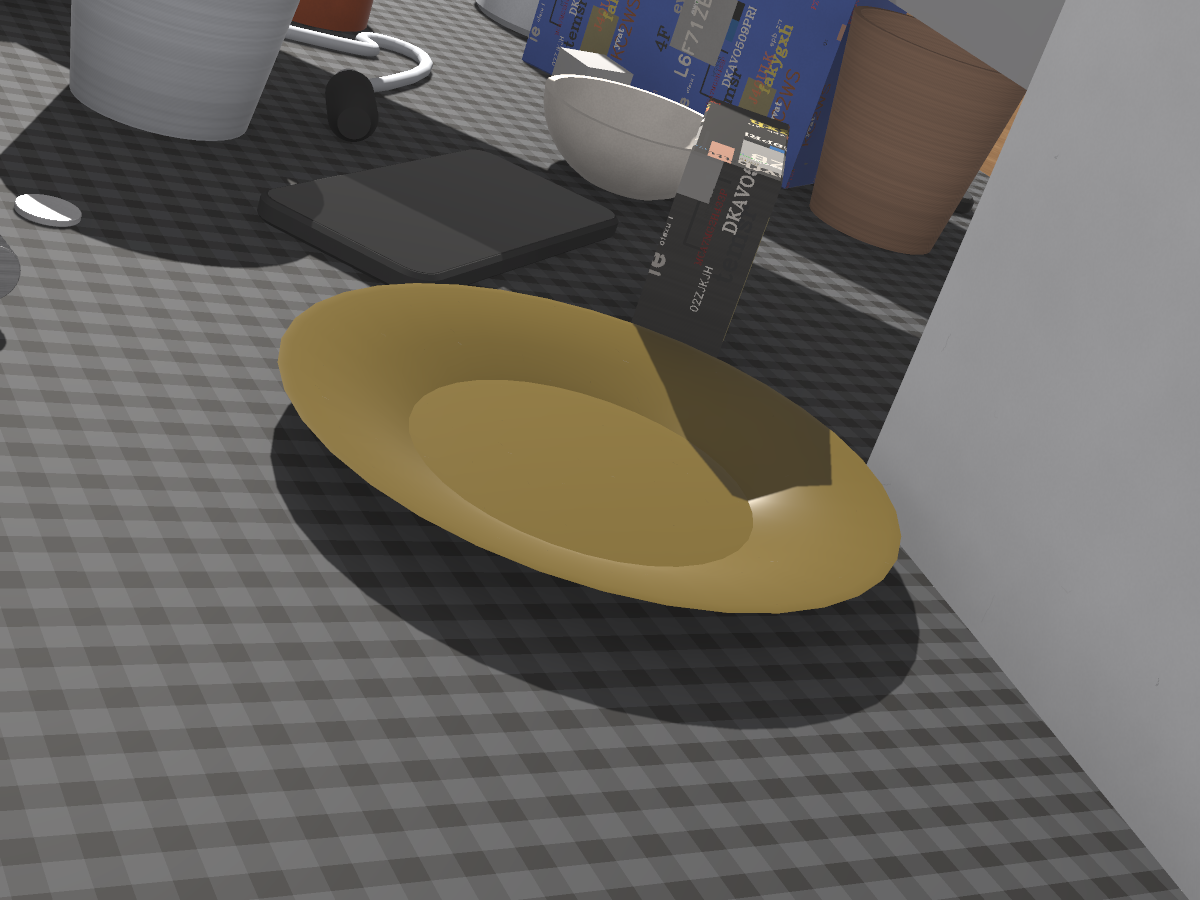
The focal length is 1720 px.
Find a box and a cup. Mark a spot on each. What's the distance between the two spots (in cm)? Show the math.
Box: pixel (714, 226), depth ≈ 51.1 cm
Cup: pixel (906, 131), depth ≈ 72.4 cm
Gap in the image plane ≈ 11.6 cm
Depth gap = 72.4 − 51.1 = 21.3 cm
Straight-line distance = √(gap in the image plane² + depth gap²) = √(11.6² + 21.3²) = 24.3 cm
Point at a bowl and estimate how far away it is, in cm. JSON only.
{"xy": [617, 149], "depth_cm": 66.9}
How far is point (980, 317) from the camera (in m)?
0.46
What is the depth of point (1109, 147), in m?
0.42
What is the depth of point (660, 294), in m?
0.52
